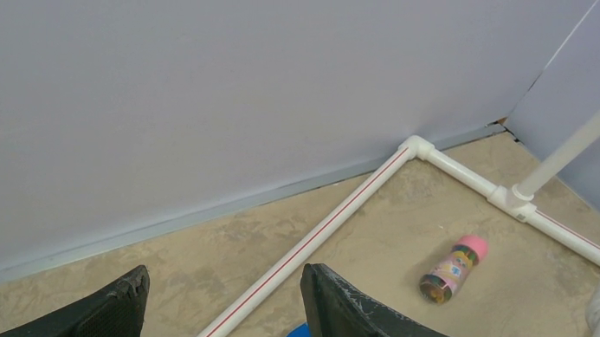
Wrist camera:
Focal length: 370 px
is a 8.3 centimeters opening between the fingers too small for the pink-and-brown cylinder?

Nope.

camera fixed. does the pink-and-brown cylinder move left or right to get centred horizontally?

Left.

